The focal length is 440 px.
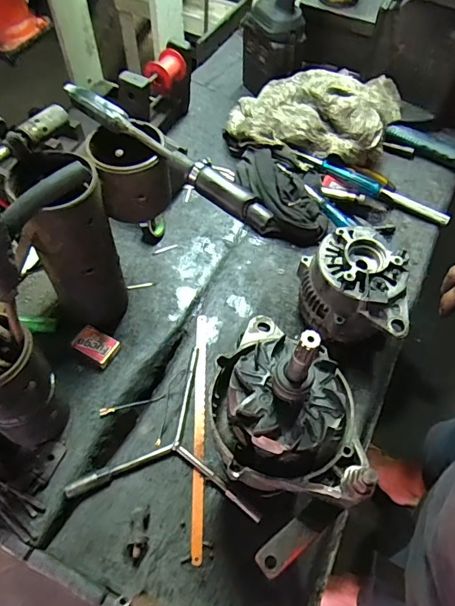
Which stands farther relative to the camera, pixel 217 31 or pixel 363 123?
pixel 217 31

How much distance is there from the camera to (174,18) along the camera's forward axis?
100.1cm

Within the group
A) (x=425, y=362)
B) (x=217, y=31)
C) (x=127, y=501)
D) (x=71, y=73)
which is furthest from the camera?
(x=425, y=362)

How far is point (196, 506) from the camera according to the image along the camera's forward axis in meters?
0.519

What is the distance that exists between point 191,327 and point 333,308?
204 mm

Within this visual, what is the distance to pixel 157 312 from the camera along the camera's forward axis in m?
0.643

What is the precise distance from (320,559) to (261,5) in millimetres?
883

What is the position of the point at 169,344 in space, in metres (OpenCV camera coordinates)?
(-0.082, 0.058, 0.627)

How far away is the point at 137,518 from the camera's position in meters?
0.492

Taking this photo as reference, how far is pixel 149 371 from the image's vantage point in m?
0.606

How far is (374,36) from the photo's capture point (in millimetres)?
827

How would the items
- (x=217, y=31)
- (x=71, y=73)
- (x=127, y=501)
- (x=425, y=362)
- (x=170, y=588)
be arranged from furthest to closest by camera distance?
(x=425, y=362) → (x=71, y=73) → (x=217, y=31) → (x=127, y=501) → (x=170, y=588)

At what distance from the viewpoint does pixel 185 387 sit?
1.945 ft

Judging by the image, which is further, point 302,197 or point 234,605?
point 302,197

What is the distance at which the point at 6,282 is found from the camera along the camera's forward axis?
361 mm

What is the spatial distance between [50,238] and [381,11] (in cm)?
72.1

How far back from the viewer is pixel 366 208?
30.23 inches

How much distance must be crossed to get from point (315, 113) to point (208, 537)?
0.654m

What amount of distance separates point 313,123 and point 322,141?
3.4cm

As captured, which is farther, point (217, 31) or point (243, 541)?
point (217, 31)

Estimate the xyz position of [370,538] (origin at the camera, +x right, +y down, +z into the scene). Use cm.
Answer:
(42.3, 69.5, 131.2)

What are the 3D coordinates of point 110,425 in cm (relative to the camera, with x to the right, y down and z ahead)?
(-14.8, 15.6, 56.3)

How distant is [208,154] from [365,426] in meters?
0.559
